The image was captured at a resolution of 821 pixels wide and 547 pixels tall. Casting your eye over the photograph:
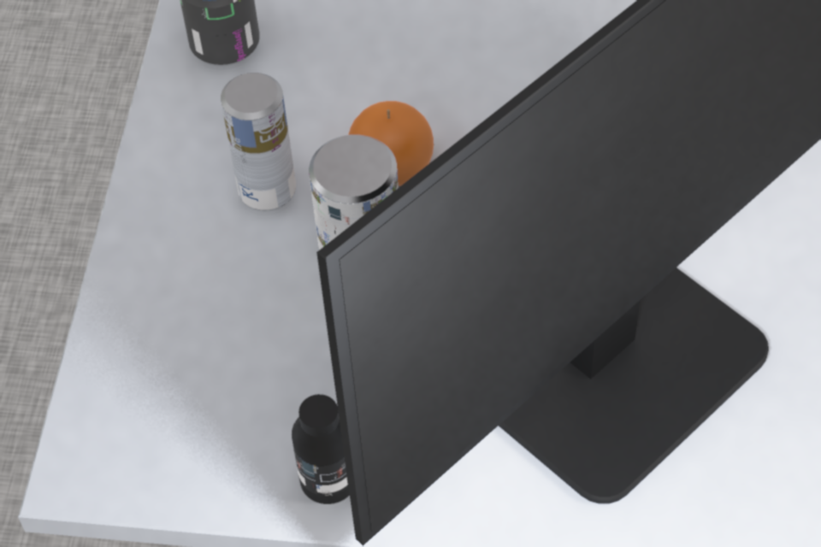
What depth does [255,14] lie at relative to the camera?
1.624m

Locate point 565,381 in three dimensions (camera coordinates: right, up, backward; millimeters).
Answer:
(129, -90, -1414)

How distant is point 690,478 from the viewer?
53.92 inches

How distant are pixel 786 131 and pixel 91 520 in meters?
0.639

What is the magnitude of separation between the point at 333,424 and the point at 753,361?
370mm

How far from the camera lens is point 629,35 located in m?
1.057

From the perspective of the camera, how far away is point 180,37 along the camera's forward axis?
5.471 feet

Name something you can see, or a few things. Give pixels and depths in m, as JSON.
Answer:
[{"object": "can", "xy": [259, 140], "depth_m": 1.456}, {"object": "bottle", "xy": [320, 450], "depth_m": 1.303}]

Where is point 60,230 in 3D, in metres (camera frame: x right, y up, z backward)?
(-0.542, 0.067, -2.638)

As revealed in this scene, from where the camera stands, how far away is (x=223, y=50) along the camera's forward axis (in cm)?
162.1

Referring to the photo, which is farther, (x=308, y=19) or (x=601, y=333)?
(x=308, y=19)

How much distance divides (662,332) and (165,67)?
55.3cm

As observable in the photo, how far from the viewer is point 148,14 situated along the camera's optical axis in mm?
2898

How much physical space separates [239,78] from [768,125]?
0.446 metres

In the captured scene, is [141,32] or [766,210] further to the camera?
[141,32]

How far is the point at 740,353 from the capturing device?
1424mm

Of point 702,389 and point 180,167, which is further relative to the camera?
point 180,167

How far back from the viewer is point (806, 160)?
1.553 m
